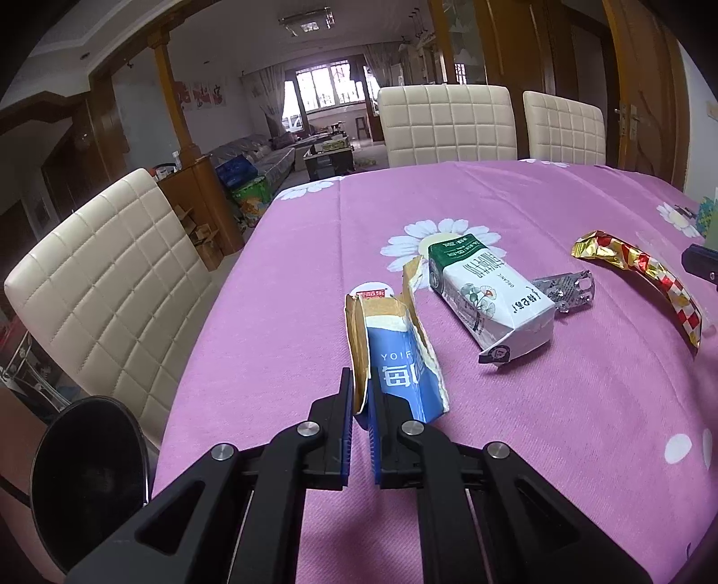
Depth check: which is nearer the camera, pixel (356, 286) or pixel (194, 254)?
A: pixel (194, 254)
B: pixel (356, 286)
B
Between pixel (430, 287) and pixel (520, 323), which is nearer the lens?
A: pixel (430, 287)
B: pixel (520, 323)
B
Do you think pixel (465, 371) or pixel (148, 146) is closer to the camera?
A: pixel (148, 146)
B: pixel (465, 371)
B
Estimate the camera's range to pixel (389, 449).
A: 43 millimeters
B: 73 millimeters
B
